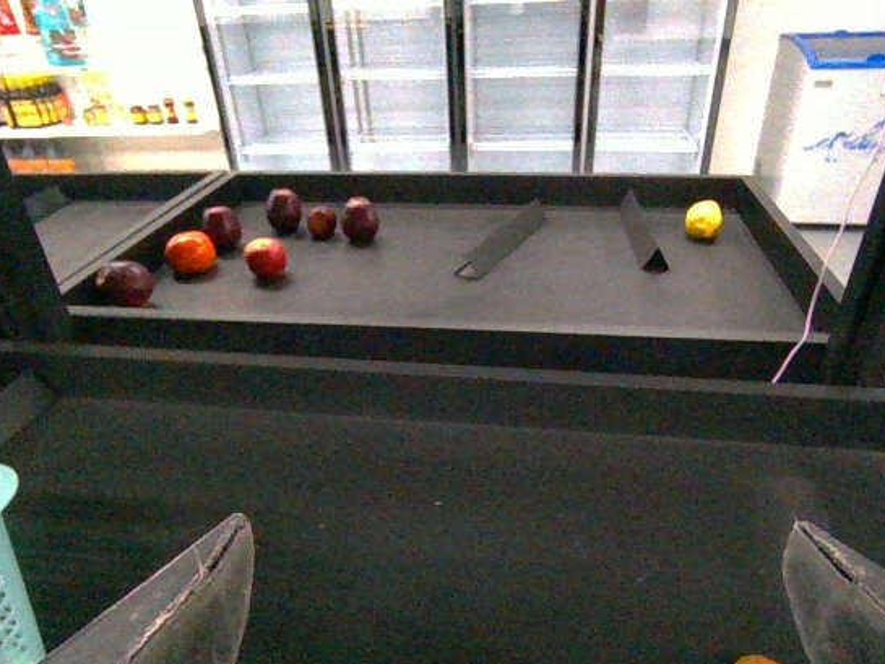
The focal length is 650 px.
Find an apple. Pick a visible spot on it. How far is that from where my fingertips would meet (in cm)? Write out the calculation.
Where the fingertips would meet: at (515, 542), depth ≈ 10.0 cm
Apple: at (267, 258), depth ≈ 116.1 cm
Ahead = object depth − fingertip depth = 116.1 − 10.0 = 106.1 cm
Right of the fingertips ≈ -36.3 cm
Down from the fingertips ≈ -27.2 cm
Straight-line distance = √(ahead² + right² + down²) = √(106.1² + (-36.3)² + (-27.2)²) = 115.4 cm
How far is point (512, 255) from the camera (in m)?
1.25
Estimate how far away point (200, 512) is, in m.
0.69
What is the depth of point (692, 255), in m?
1.24
